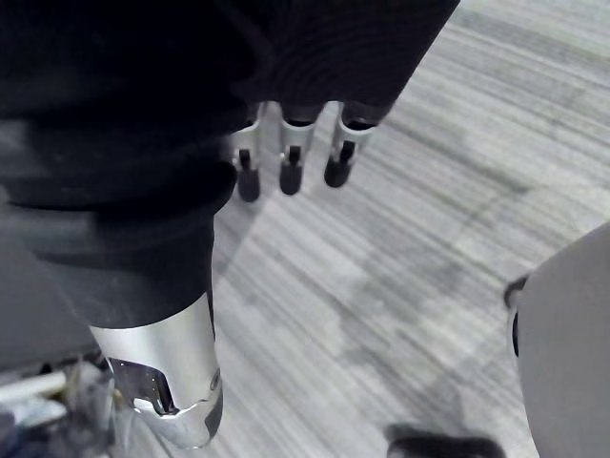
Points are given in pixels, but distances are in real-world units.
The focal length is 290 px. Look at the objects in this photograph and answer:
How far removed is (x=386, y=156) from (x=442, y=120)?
0.119 meters

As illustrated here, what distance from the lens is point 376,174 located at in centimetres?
61.2

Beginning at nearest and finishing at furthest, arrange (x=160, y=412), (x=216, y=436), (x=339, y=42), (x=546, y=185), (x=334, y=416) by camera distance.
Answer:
1. (x=339, y=42)
2. (x=160, y=412)
3. (x=546, y=185)
4. (x=334, y=416)
5. (x=216, y=436)

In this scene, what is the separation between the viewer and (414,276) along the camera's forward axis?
56.2cm

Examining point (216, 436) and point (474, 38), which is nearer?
point (474, 38)

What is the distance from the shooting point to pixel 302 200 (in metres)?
0.700

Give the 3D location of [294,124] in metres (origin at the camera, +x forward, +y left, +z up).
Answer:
(0.113, 0.001, 0.044)

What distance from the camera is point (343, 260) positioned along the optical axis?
0.638m

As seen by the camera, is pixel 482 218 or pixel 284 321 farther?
pixel 284 321

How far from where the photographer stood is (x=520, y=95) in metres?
0.497

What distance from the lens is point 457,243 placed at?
52.9cm

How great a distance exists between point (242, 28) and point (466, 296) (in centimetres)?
58.4

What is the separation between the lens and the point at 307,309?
2.218 feet

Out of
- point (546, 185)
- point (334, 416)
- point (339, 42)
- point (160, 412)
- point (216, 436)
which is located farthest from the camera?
point (216, 436)

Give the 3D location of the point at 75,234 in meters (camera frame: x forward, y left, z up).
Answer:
(0.058, 0.044, 0.001)

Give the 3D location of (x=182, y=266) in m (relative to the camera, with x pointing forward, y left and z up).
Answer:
(0.079, 0.032, -0.008)

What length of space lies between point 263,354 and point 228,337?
0.124 metres

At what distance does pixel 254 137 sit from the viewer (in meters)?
0.143

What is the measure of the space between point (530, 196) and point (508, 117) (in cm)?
14.4

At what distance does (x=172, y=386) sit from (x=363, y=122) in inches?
5.08

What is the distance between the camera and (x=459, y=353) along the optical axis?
1.686ft

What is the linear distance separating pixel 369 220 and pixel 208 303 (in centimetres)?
54.1

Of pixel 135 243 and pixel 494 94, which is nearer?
pixel 135 243
